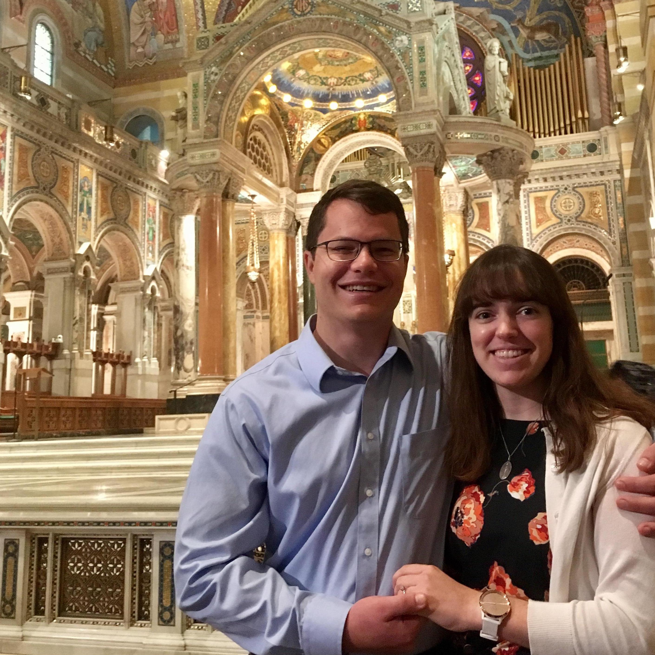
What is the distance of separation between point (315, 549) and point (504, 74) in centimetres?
1332

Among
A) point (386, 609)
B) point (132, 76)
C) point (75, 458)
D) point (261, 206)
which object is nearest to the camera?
point (386, 609)

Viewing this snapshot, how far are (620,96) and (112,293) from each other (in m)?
18.5

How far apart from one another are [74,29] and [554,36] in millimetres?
15599

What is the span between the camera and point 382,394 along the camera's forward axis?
1729 mm

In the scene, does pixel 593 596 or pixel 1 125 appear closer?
pixel 593 596

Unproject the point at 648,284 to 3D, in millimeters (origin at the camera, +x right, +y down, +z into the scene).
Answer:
(7831, -1053, 15680)

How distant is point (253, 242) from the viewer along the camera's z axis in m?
13.4

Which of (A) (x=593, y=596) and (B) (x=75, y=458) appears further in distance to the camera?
(B) (x=75, y=458)

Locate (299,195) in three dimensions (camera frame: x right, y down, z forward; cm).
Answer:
(-65, -308, 1498)

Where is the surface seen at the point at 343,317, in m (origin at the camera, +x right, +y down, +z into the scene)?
(0.04, -0.03, 1.71)

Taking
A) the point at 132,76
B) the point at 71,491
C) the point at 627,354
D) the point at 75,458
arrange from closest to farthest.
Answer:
1. the point at 71,491
2. the point at 75,458
3. the point at 627,354
4. the point at 132,76

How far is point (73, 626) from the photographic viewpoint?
307 centimetres

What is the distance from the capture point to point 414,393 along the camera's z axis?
176 centimetres

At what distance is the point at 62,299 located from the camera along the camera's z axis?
687 inches

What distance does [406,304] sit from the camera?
17.5 metres

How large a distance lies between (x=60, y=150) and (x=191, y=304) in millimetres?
7085

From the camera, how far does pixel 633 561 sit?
4.46ft

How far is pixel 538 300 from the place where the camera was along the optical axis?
1627 millimetres

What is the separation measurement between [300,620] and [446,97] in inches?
462

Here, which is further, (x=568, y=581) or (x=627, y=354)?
(x=627, y=354)

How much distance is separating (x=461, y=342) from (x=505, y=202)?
1108 centimetres

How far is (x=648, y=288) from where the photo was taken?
15578 millimetres
